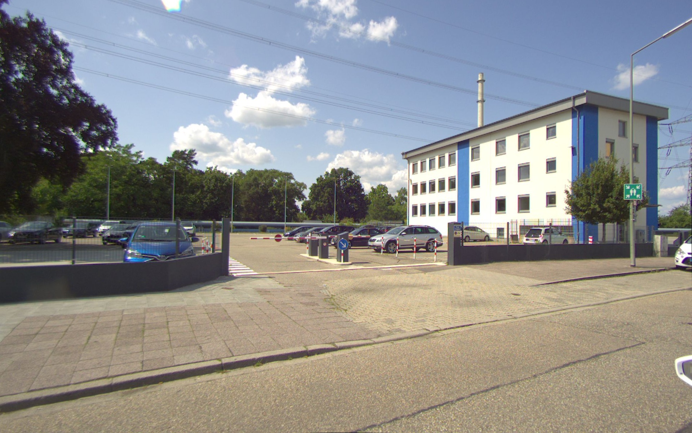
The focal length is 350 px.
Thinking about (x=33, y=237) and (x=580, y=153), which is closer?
(x=33, y=237)

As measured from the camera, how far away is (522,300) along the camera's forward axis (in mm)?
7722

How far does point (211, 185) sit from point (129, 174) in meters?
14.4

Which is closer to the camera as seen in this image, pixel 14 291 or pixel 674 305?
pixel 14 291

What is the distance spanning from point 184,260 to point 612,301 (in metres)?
9.65

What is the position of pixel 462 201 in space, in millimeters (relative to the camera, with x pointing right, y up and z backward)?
(13723, 2016, -42899)

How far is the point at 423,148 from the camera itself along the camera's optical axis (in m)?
49.0

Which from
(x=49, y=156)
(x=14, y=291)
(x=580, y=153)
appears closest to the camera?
(x=14, y=291)

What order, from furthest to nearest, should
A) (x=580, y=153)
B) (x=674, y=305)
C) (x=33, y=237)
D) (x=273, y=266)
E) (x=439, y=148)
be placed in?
(x=439, y=148) → (x=580, y=153) → (x=33, y=237) → (x=273, y=266) → (x=674, y=305)

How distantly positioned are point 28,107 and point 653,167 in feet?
160

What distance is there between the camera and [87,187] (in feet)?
206

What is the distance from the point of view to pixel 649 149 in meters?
34.8

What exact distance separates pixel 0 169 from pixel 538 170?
39.4 m

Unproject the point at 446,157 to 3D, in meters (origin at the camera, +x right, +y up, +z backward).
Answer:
(12.63, 7.57, -45.71)

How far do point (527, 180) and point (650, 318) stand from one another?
3137cm

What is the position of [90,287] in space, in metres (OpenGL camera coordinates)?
(-4.83, -1.23, -6.65)

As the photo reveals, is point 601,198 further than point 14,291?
Yes

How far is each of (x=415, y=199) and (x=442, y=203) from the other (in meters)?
6.17

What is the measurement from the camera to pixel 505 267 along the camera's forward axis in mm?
12545

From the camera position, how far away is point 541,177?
33.4 m

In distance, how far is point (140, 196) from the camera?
6472 cm

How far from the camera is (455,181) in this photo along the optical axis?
44.1 m

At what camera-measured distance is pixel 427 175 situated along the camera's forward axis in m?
49.1
